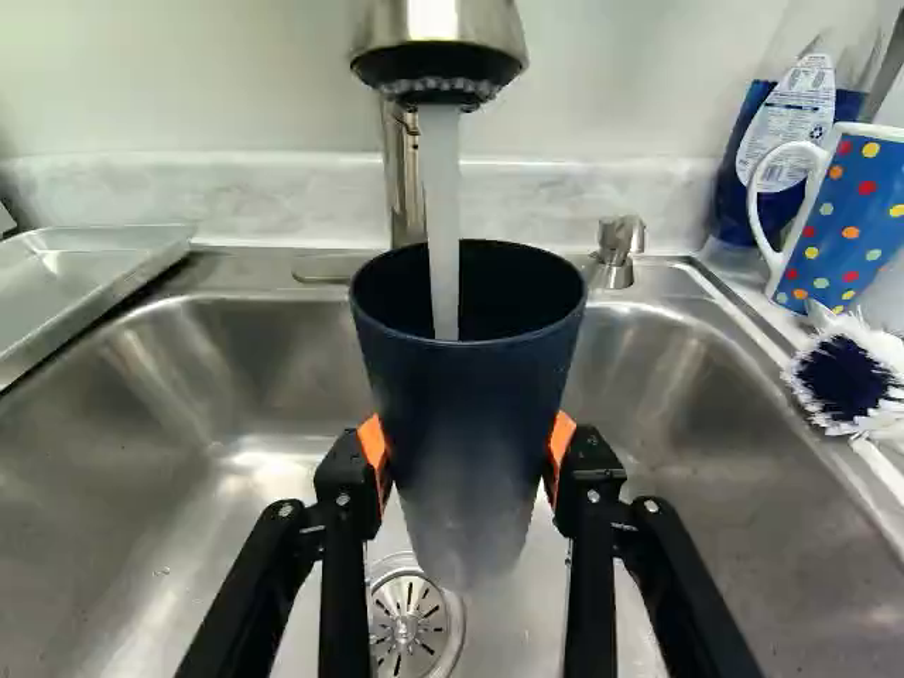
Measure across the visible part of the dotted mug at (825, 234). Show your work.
Real size ≈ 12.9 cm
Opposite edges: (825, 143), (825, 305)
Apparent size = 305 − 143 = 162 px
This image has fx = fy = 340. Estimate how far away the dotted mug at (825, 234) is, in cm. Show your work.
Depth = focal length × real size ÷ apparent size = 340 × 12.9 ÷ 162 = 27.1 cm
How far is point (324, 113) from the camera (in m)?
0.346
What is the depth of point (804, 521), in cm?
19.9
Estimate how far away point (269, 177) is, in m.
0.365
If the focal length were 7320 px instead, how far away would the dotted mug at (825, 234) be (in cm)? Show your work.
Depth = focal length × real size ÷ apparent size = 7320 × 12.9 ÷ 162 = 582.9 cm
